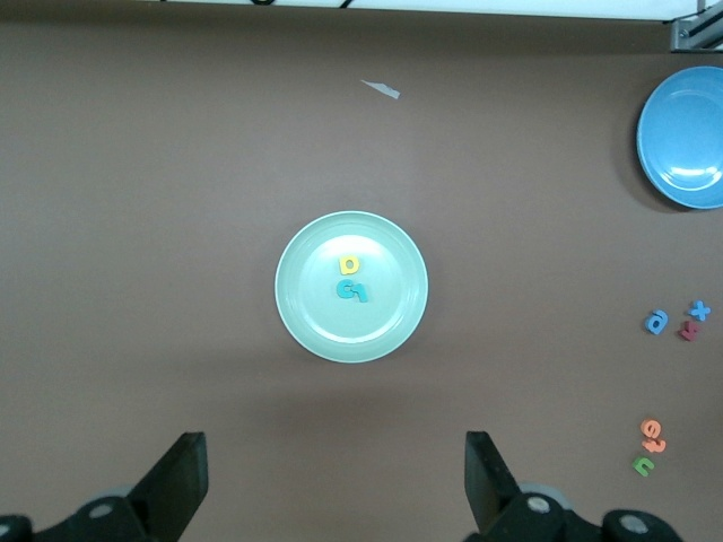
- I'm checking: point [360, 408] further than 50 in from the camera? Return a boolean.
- False
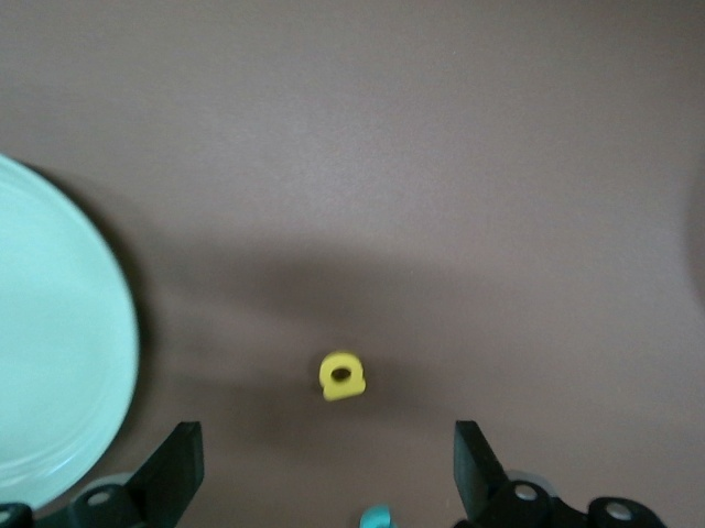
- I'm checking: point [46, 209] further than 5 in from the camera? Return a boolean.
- True
